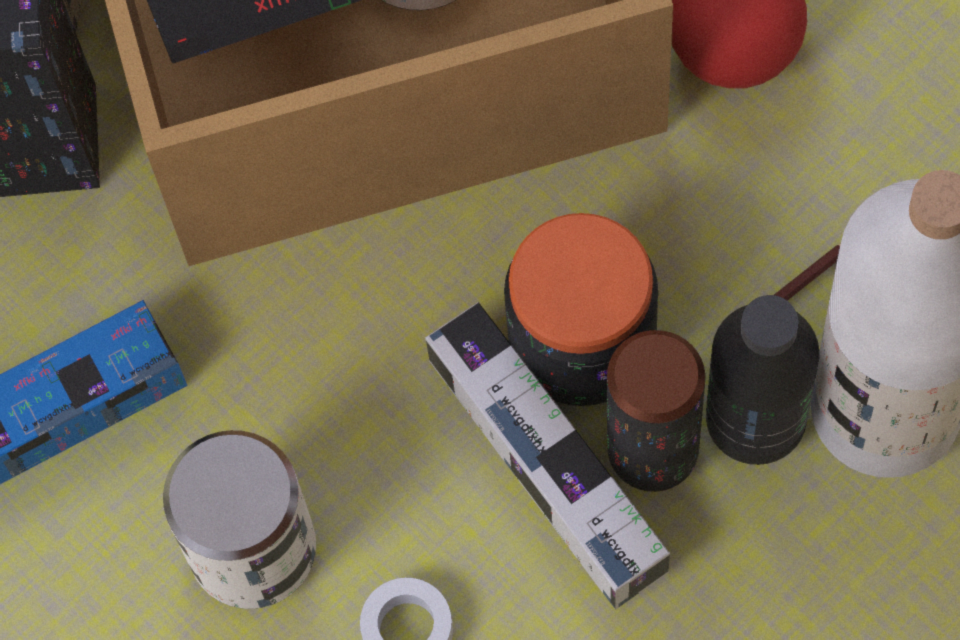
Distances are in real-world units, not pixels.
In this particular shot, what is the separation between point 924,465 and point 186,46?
0.48 m

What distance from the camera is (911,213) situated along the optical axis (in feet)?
4.66

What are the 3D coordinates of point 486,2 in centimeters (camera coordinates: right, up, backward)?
(0.4, 19.6, -180.2)

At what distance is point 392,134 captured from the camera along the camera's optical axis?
1.66 metres

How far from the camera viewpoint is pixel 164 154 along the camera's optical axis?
160.2 cm

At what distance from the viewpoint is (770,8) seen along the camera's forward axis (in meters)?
1.71

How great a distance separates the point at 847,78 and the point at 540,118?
206mm

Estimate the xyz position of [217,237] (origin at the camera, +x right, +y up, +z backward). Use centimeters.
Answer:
(-15.5, 4.9, -172.5)

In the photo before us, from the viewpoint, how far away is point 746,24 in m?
1.71

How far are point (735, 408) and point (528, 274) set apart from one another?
0.14m

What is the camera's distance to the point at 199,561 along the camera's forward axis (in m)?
1.60

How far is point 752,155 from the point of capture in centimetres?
176.2

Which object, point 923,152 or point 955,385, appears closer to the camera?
point 955,385

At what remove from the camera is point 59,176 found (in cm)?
175.1

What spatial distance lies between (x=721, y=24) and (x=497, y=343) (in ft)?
0.76

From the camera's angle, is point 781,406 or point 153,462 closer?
point 781,406
